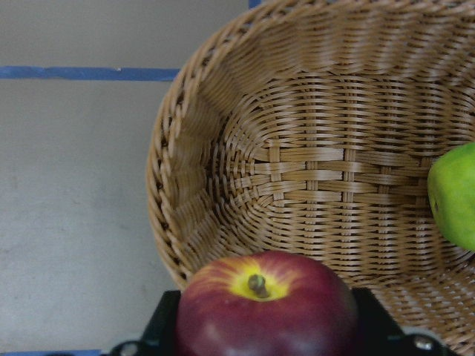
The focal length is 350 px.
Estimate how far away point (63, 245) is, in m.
0.284
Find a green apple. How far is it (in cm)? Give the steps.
Pixel: (450, 179)
Opposite edges: (451, 150), (451, 242)
Span in pixels = 242 − 150 = 92 px
Physical span ≈ 6.9 cm
Depth = focal length × physical span ÷ span in pixels = 350 × 6.9 ÷ 92 = 26.2 cm
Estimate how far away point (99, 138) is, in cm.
27.6
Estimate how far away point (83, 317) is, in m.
0.292
